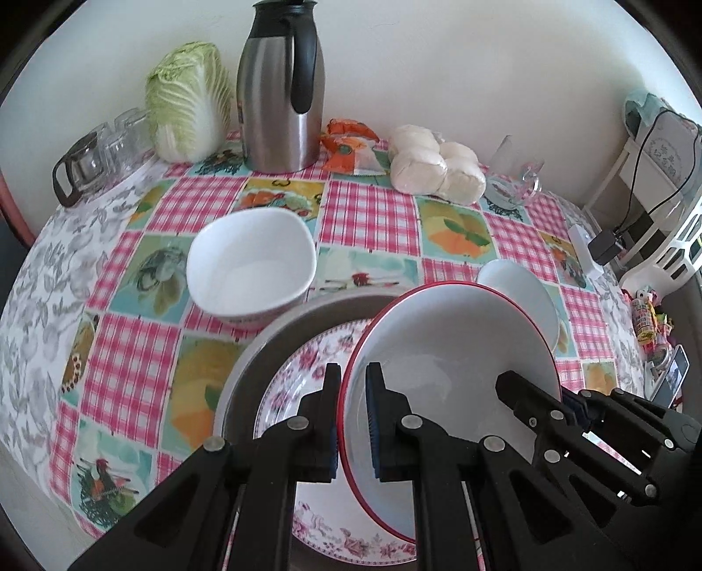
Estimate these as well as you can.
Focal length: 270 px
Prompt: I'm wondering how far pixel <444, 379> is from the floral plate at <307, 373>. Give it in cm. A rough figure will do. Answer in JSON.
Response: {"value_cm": 9}

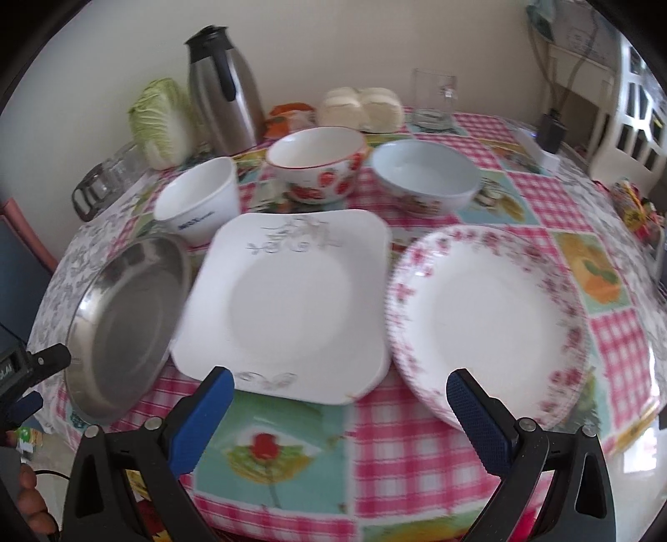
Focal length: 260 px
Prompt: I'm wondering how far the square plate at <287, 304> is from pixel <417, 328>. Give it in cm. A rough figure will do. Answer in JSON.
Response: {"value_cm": 10}

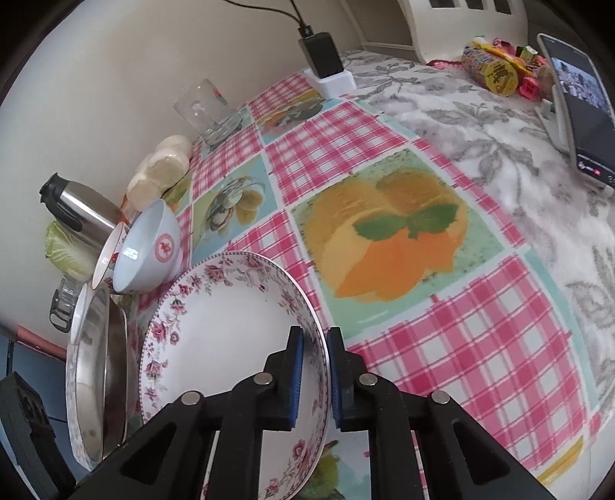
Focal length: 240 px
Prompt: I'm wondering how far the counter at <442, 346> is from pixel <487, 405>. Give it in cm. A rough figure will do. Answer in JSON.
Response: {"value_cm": 4}

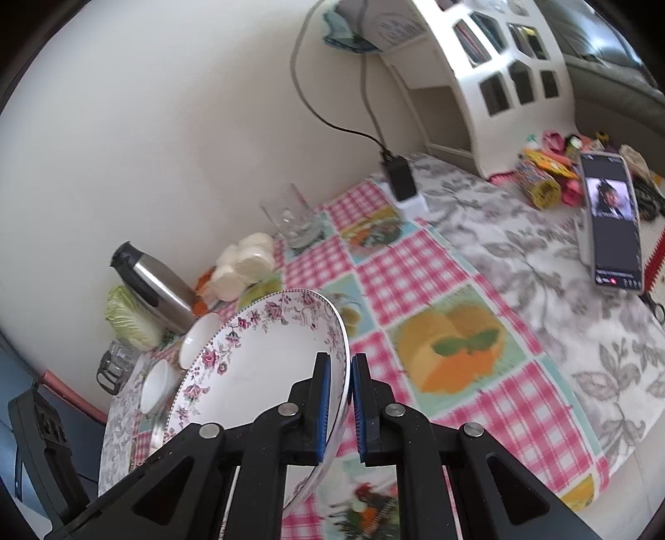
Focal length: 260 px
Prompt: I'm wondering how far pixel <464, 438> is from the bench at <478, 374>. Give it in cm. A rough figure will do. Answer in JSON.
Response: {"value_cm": 17}

